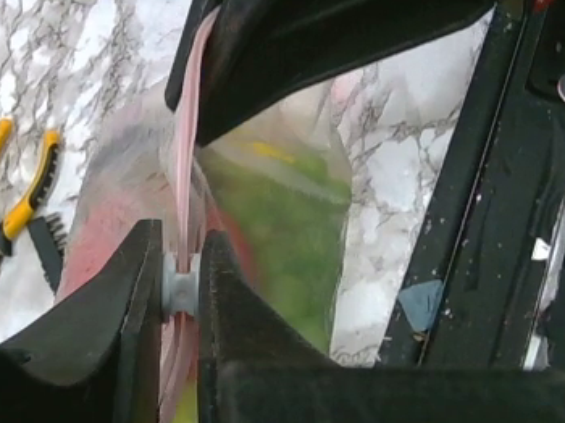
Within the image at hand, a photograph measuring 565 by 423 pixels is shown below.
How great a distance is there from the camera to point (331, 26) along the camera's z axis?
0.157m

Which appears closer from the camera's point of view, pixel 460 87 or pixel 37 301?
pixel 37 301

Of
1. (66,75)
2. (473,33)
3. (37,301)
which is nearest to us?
(37,301)

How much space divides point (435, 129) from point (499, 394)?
18.75 inches

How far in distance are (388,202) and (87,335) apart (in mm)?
408

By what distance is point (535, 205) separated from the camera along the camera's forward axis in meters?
0.485

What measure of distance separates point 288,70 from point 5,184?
1.178 ft

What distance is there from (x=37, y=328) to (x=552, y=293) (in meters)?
0.444

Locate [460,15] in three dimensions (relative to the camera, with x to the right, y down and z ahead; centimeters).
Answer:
(4.3, -4.7, 15.5)

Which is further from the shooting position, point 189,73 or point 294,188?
point 294,188

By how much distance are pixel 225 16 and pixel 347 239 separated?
13.28 inches

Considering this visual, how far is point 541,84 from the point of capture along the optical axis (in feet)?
1.664

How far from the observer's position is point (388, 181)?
479 millimetres

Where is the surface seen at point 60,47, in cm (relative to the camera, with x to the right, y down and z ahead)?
(-17.8, -13.1, 48.3)

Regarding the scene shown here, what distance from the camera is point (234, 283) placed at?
0.106m

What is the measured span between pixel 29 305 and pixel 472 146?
0.346 meters

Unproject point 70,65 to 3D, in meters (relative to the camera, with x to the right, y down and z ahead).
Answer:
(-0.169, -0.116, 0.480)

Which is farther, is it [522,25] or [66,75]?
[522,25]

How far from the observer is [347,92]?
49.5 centimetres

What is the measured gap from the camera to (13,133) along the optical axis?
1.519 feet

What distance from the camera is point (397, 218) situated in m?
0.473

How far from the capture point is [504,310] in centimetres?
46.5

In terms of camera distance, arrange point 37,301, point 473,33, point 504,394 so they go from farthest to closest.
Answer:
point 473,33, point 37,301, point 504,394
